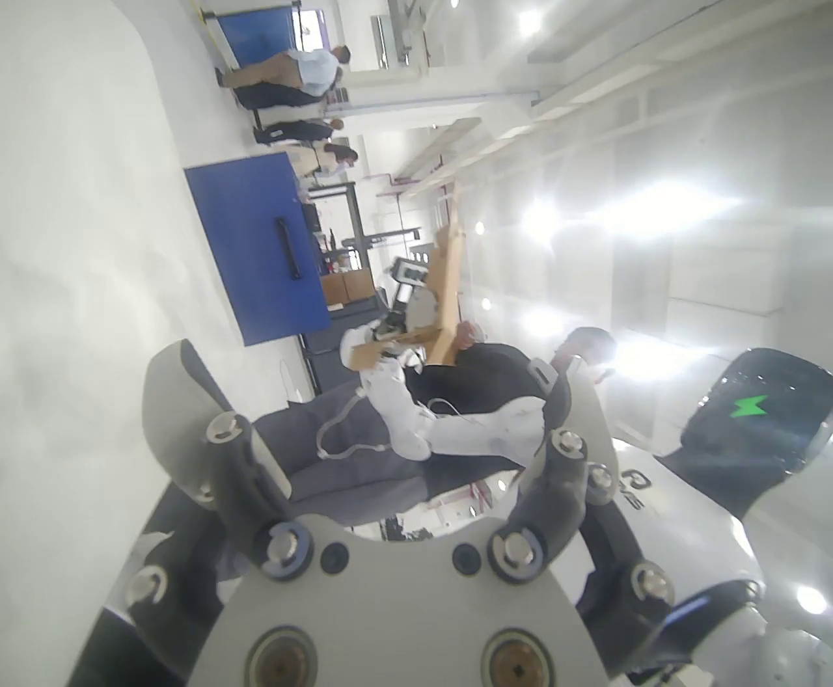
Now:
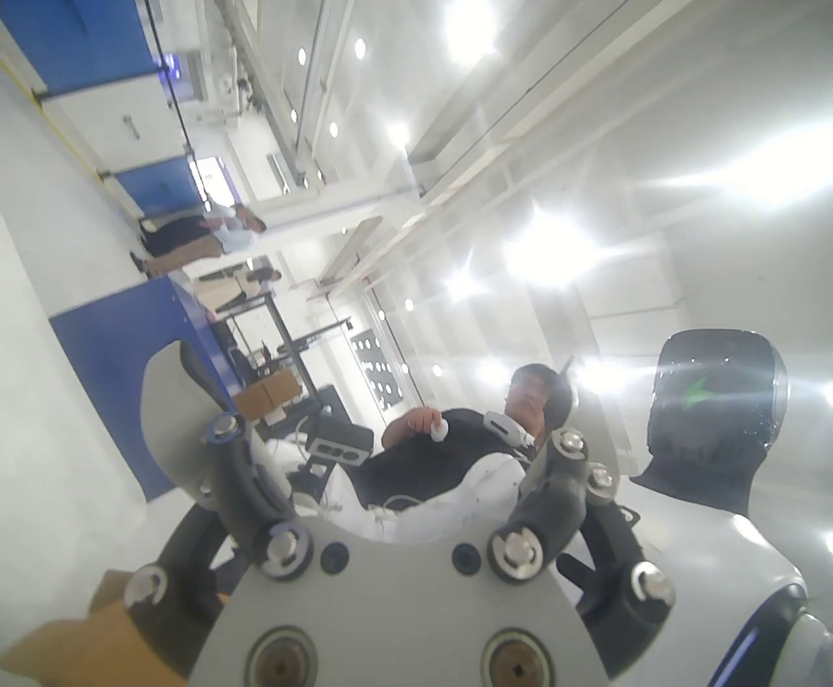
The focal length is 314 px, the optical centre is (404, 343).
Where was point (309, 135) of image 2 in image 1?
[425, 2]
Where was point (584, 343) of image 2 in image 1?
[652, 321]
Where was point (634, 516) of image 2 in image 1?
[647, 484]
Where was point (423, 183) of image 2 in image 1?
[540, 90]
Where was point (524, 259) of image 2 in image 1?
[625, 211]
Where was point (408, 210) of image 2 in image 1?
[513, 118]
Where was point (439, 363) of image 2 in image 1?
[491, 297]
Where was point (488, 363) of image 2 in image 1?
[541, 311]
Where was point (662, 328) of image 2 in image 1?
[742, 333]
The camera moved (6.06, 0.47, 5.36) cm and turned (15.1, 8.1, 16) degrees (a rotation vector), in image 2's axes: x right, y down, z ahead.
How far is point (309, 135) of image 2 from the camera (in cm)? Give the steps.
Match in image 1: (425, 2)
Lens distortion: too large to triangulate
Depth by eye ~ 587.2 cm
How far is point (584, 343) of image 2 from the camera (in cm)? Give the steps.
Match in image 1: (652, 321)
Lens distortion: too large to triangulate
Depth by eye ~ 538.1 cm
